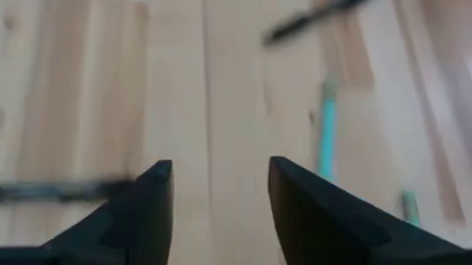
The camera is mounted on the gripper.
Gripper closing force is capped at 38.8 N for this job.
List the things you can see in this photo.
Two black gripper fingers, two dark elongated objects, a teal stick-like object, a green object, a wooden surface
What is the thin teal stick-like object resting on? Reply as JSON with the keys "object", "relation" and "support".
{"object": "teal stick-like object", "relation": "on", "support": "wooden surface"}
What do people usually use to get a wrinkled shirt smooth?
An iron
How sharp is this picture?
Blurry and out of focus
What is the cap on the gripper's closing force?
The closing force is capped at 38.8 N.
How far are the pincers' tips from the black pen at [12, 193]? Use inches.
6.5 inches
